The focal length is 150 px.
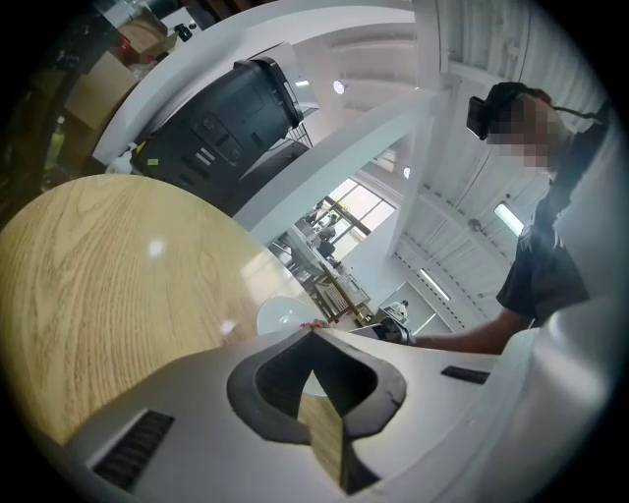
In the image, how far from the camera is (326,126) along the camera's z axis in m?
3.624

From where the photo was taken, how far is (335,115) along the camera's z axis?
3.284 metres

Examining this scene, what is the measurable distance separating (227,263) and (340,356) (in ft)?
0.717

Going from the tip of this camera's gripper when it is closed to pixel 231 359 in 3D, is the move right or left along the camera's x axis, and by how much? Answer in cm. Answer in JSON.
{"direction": "left", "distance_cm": 4.8}

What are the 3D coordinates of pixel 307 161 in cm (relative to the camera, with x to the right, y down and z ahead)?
(-4.4, -49.7, 75.5)

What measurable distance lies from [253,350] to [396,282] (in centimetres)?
402.2

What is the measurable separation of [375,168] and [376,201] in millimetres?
1166

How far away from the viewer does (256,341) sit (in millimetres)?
78

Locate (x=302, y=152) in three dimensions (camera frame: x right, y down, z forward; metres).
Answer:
(-0.092, -0.705, 0.955)

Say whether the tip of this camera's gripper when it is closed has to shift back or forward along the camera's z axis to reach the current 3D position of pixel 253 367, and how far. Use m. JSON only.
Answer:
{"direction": "back", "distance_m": 0.058}

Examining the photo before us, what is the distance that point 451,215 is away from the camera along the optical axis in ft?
5.611

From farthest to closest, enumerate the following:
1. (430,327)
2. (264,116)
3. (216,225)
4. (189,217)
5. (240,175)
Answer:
(430,327) > (240,175) > (264,116) > (216,225) > (189,217)

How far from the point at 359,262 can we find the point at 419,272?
1572 mm

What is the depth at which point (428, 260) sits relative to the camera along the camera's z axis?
3077 millimetres

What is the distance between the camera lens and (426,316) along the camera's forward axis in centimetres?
327.6

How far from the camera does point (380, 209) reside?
11.443ft

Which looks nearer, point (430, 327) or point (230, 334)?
point (230, 334)

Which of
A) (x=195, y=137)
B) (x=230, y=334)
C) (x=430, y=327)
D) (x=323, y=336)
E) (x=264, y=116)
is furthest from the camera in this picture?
(x=430, y=327)

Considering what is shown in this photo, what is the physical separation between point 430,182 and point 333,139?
1.969 meters

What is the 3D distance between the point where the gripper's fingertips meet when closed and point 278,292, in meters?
0.222

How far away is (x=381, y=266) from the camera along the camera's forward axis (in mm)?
3583

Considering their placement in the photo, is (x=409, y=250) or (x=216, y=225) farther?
(x=409, y=250)

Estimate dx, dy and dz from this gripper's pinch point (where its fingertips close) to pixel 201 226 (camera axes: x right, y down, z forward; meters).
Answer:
(-0.204, -0.095, 0.110)

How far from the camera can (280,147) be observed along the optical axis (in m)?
1.054

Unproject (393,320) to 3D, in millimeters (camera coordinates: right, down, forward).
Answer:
(146, 131, 243)

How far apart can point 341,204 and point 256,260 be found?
3792mm
